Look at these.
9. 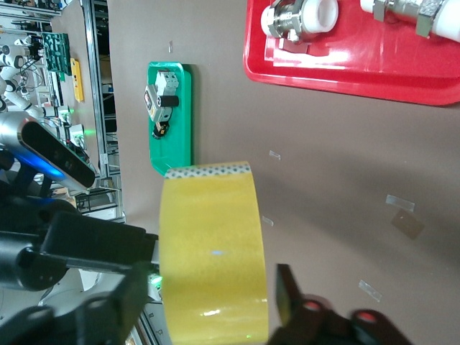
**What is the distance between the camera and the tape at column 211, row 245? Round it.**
That's 14 centimetres.

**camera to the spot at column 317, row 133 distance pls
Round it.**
Maybe 40 centimetres.

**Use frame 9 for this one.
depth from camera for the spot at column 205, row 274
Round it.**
Estimated at 14 centimetres.

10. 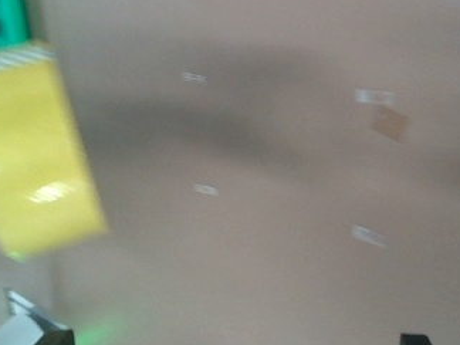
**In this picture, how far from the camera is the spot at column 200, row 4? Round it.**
Estimated at 55 centimetres.

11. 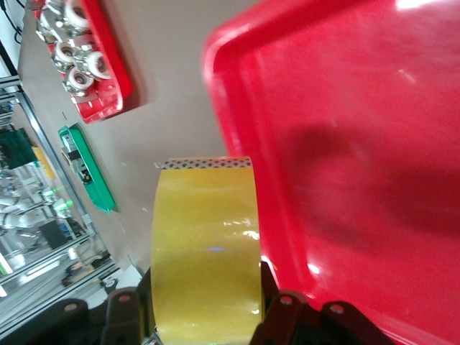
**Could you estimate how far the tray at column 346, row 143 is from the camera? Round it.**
Somewhere near 22 centimetres.

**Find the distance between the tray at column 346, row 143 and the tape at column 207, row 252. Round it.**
The distance is about 15 centimetres.

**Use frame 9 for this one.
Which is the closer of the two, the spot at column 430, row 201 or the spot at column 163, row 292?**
The spot at column 163, row 292, by the look of it.

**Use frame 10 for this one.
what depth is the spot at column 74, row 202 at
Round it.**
33 centimetres.

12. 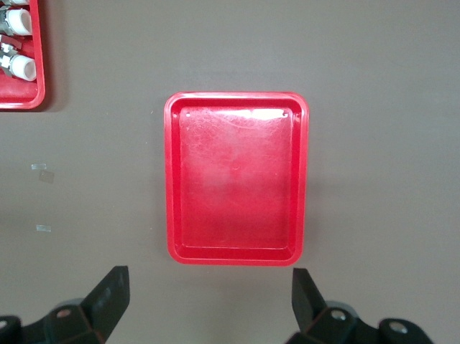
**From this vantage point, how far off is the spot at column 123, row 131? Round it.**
The camera is 55 centimetres from the spot at column 123, row 131.

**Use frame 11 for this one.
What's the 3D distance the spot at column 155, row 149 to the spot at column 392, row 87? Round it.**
The distance is about 41 centimetres.

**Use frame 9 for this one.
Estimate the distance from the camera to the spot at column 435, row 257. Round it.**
That's 30 centimetres.

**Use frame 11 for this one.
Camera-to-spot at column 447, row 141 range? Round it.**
That's 16 centimetres.

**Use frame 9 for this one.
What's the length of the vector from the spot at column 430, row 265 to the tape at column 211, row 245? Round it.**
Best guess: 29 centimetres.

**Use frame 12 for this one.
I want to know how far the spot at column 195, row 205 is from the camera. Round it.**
Somewhere near 56 centimetres.

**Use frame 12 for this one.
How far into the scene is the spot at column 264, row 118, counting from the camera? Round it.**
Approximately 53 centimetres.

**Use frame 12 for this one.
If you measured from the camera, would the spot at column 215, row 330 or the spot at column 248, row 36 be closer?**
The spot at column 248, row 36.

